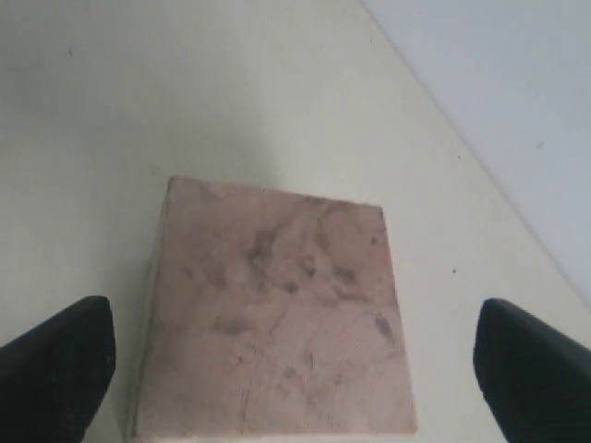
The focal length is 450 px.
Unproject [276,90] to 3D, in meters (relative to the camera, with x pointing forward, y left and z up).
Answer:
(0.285, 0.011, 0.072)

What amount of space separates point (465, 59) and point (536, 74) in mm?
49

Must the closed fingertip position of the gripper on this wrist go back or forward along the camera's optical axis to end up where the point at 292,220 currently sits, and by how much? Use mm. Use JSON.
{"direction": "forward", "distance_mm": 31}

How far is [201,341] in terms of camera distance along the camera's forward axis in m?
0.124

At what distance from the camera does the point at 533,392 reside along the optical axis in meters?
0.096

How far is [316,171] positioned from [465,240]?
0.098m

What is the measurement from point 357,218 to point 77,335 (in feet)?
0.312

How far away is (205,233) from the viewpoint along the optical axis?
14.0cm

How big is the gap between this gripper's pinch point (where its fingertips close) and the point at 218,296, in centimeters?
2.5

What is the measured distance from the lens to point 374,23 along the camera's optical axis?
355 mm

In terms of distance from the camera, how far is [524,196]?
28.9 centimetres

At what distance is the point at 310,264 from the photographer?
145mm

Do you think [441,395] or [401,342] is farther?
[441,395]

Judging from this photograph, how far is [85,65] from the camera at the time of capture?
0.818 ft

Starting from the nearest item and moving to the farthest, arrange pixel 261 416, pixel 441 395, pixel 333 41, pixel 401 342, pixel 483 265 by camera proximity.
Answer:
1. pixel 261 416
2. pixel 401 342
3. pixel 441 395
4. pixel 483 265
5. pixel 333 41

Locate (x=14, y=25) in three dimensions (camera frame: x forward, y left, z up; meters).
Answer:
(0.248, 0.152, 0.098)

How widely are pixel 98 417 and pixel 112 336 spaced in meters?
0.075

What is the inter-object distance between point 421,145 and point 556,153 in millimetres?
77

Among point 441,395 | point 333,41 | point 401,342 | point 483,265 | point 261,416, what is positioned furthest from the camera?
point 333,41

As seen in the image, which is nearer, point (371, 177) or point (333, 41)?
point (371, 177)

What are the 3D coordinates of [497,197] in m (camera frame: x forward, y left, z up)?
(0.298, -0.132, 0.006)

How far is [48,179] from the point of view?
0.696ft

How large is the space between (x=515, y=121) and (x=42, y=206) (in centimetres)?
26.4

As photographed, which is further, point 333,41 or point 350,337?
point 333,41

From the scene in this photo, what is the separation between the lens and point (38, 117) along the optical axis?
226 millimetres

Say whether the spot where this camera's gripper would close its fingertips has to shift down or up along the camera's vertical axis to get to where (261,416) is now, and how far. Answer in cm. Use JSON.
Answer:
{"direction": "down", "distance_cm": 2.3}

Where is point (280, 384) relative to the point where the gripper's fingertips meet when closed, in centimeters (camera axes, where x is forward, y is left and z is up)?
(0.4, 0.3, -1.7)
